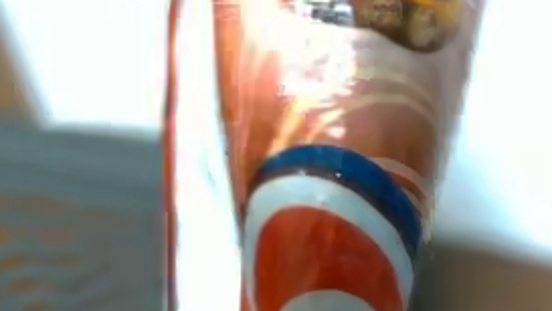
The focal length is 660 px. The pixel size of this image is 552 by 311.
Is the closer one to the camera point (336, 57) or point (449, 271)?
point (336, 57)

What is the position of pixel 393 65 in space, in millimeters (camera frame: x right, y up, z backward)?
(13, 10, -72)

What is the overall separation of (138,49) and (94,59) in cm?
5.9

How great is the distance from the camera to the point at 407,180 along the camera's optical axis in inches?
2.78

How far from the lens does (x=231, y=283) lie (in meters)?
0.097

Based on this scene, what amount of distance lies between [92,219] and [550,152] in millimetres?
342

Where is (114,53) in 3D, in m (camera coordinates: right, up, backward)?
(-0.149, 0.095, -0.611)

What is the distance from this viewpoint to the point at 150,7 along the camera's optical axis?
0.554 meters

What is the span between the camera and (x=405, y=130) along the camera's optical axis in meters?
0.071

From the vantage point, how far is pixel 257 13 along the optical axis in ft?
0.243

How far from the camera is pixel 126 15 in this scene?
571mm

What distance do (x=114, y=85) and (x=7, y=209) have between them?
12.09 inches

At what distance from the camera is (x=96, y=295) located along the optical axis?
40.9cm

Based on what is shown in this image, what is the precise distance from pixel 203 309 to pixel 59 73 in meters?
0.608

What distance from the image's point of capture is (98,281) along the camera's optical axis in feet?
1.302

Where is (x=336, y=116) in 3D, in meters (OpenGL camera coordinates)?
(0.007, 0.004, -0.070)

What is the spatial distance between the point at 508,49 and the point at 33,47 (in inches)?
17.60

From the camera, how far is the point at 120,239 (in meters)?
0.354
